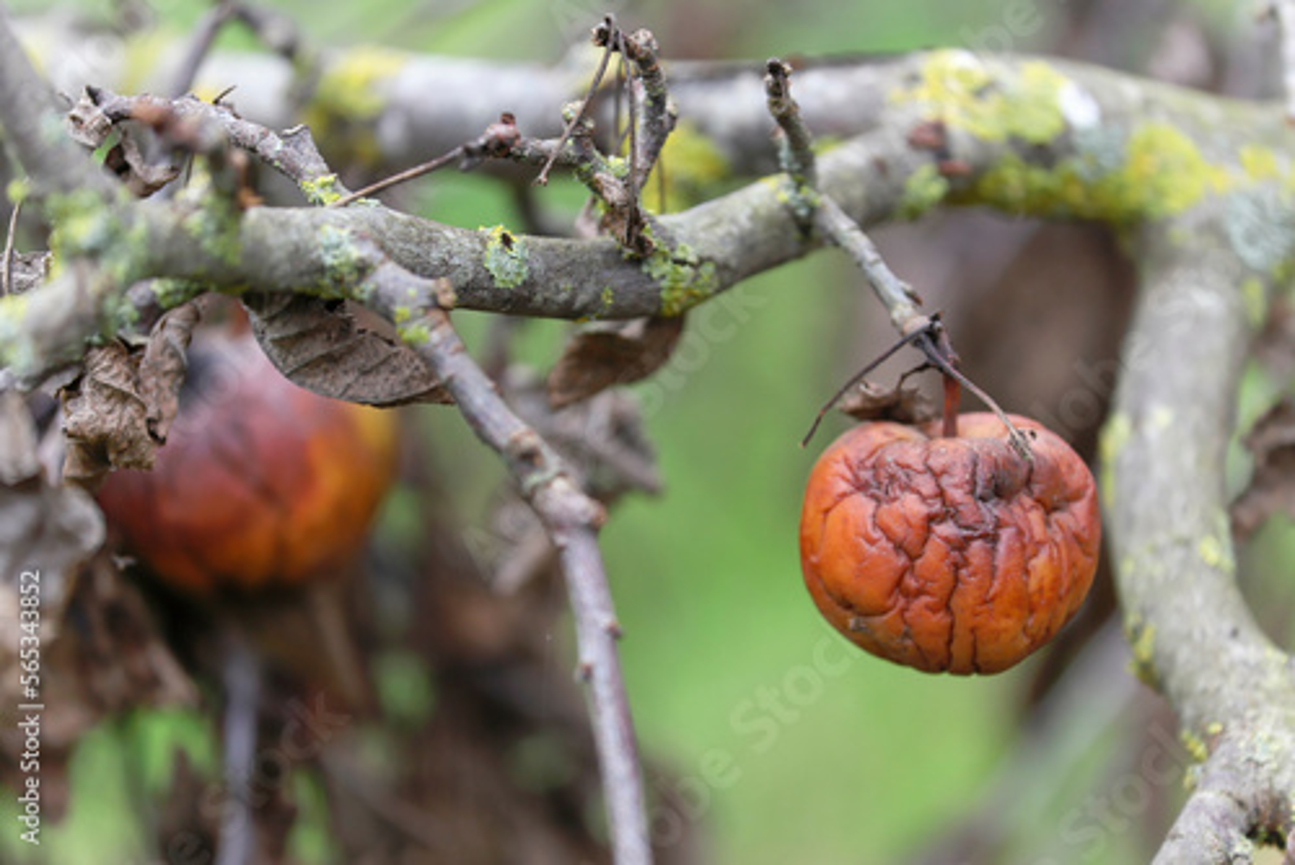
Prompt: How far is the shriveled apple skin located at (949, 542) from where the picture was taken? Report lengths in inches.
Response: 14 inches

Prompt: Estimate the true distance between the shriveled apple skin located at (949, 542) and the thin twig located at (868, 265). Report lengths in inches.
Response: 2 inches

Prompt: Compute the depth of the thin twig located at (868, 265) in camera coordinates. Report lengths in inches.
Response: 14 inches

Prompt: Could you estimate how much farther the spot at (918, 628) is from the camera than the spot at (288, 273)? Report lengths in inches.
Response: 2 inches

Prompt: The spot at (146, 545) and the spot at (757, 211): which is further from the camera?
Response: The spot at (146, 545)

